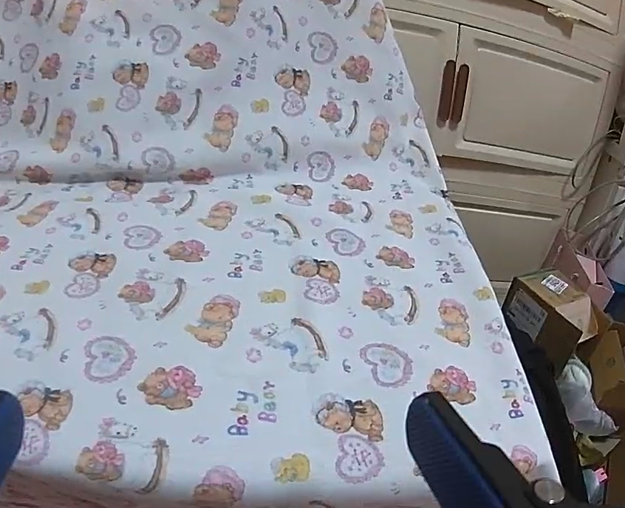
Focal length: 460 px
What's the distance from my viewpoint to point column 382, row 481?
20.3 cm

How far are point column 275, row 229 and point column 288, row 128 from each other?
12.4 cm

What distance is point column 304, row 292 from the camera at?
31.4 cm

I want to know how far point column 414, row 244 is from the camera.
39.2 cm

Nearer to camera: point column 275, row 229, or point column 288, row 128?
Point column 275, row 229

